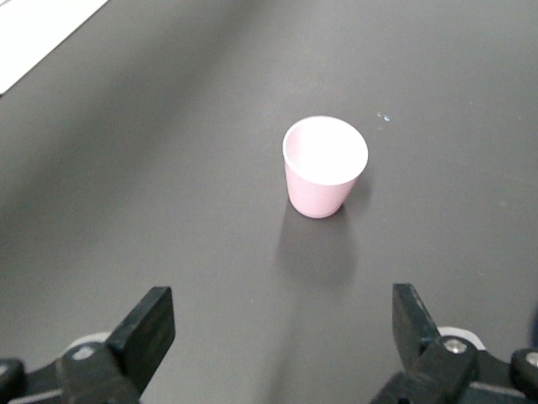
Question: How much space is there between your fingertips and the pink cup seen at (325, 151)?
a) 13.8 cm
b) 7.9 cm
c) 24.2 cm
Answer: c

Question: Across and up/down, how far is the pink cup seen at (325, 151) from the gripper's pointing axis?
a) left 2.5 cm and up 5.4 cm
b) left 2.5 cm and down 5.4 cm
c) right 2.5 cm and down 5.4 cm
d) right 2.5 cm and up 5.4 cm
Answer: d

